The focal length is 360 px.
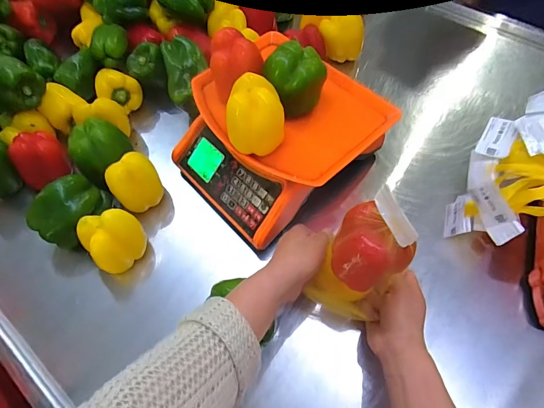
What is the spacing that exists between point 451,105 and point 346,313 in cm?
51.1

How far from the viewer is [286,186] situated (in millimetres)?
520

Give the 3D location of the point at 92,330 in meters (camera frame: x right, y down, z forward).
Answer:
(-0.265, 0.186, 0.532)

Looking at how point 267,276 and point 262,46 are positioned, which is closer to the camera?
point 267,276

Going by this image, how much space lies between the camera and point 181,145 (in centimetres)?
61.6

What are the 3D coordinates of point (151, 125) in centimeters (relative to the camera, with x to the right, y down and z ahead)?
(-25.8, -16.8, 77.3)

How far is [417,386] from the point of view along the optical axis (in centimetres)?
37.0

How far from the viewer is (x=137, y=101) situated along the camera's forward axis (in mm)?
722

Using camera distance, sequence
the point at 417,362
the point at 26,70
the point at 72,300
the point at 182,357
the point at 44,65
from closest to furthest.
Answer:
the point at 182,357 → the point at 417,362 → the point at 72,300 → the point at 26,70 → the point at 44,65

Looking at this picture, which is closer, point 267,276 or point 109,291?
point 267,276

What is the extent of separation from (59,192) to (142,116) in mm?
277

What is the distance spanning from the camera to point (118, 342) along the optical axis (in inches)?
21.80

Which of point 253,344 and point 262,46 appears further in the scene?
point 262,46

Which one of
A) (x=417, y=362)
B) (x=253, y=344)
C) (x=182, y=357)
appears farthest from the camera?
(x=417, y=362)

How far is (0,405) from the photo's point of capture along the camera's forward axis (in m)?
0.628

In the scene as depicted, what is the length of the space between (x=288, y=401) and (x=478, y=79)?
2.437 ft

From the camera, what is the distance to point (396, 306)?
0.424 meters

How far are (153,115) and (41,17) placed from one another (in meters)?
0.368

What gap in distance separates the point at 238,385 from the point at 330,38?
68.9 centimetres

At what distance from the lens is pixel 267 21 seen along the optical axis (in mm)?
805

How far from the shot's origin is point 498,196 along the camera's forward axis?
1.594 feet

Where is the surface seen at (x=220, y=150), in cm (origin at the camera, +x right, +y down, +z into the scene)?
(-8.5, -8.8, 59.3)

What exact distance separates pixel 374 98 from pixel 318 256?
28.4cm
